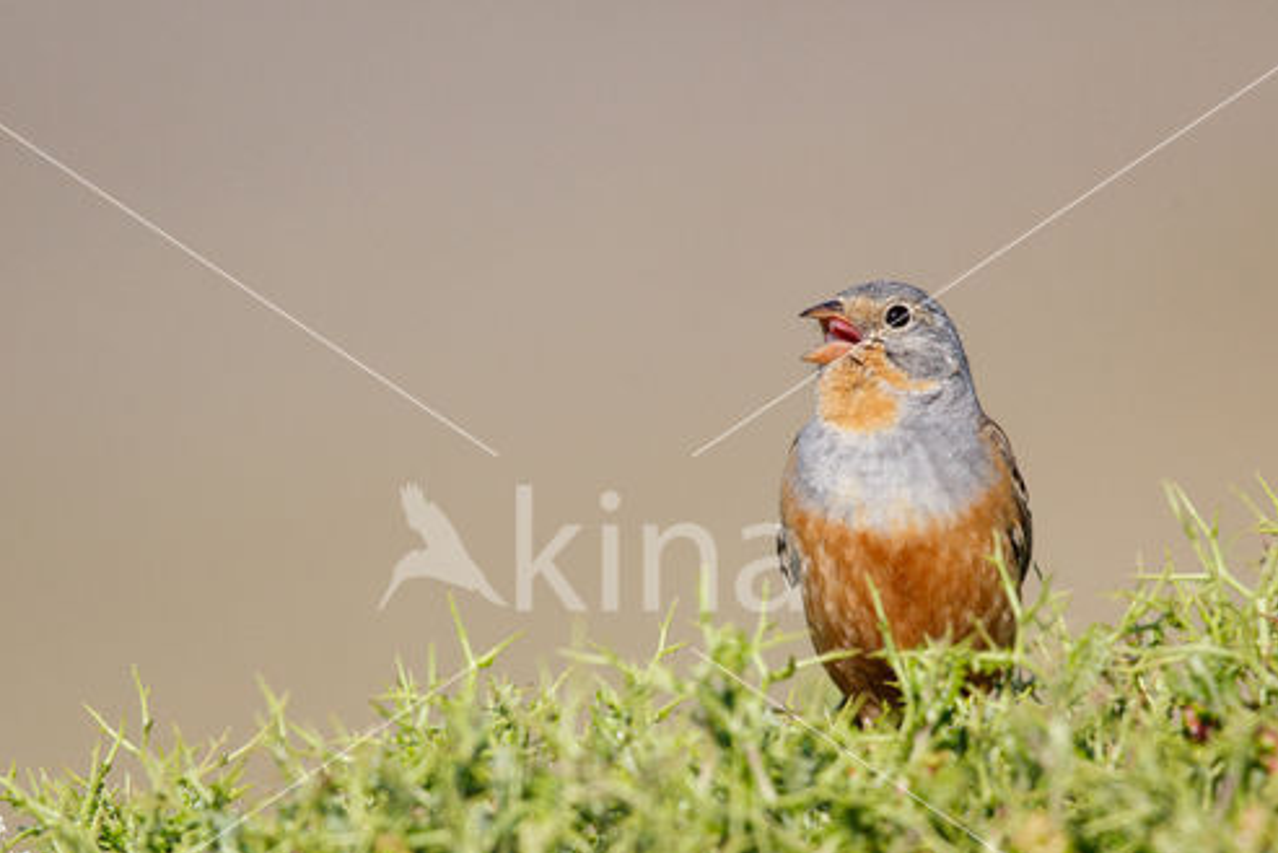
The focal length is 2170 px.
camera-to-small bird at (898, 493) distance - 53.5 centimetres
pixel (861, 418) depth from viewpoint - 55.3 centimetres
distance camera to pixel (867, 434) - 54.9 centimetres
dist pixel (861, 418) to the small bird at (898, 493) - 2.7 centimetres
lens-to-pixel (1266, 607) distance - 35.4 centimetres
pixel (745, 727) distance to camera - 32.8 centimetres
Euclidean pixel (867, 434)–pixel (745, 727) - 23.2 centimetres
